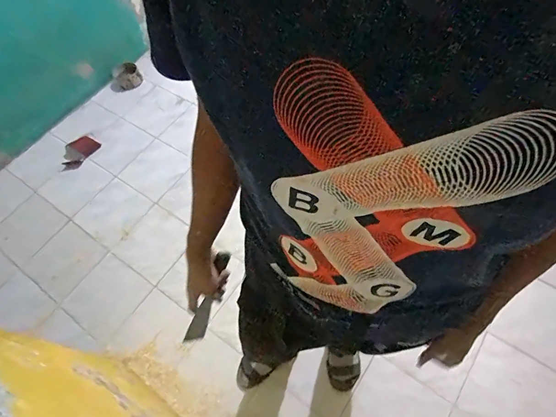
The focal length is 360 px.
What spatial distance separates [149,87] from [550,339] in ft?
7.47

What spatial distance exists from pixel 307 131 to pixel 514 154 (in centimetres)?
11.4

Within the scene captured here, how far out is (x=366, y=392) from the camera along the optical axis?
131.5 centimetres

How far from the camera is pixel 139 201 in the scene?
1861 mm

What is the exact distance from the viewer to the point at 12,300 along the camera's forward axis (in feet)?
5.05

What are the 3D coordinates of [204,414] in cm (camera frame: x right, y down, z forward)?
(-26.3, 74.1, 130.6)

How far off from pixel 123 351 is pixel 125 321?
120 millimetres

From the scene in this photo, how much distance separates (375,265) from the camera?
320mm

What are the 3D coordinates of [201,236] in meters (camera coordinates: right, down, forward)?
(-0.125, 0.045, 0.591)

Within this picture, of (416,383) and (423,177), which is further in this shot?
(416,383)

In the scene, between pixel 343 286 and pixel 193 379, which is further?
pixel 193 379

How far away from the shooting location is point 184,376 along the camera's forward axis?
137.0cm

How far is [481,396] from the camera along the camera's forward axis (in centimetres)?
130.5

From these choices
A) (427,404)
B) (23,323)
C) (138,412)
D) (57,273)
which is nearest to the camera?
(138,412)

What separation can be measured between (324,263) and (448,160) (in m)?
0.16

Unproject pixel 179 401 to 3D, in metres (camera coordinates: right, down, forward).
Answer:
(-0.358, 0.700, 1.314)

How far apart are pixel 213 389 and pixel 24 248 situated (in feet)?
3.67

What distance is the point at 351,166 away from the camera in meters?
0.23

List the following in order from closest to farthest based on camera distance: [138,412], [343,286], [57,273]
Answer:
1. [343,286]
2. [138,412]
3. [57,273]

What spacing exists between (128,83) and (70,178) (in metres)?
0.66

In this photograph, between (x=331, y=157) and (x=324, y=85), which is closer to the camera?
(x=324, y=85)

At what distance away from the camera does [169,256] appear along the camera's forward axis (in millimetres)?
1602

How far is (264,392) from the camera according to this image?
131.4cm
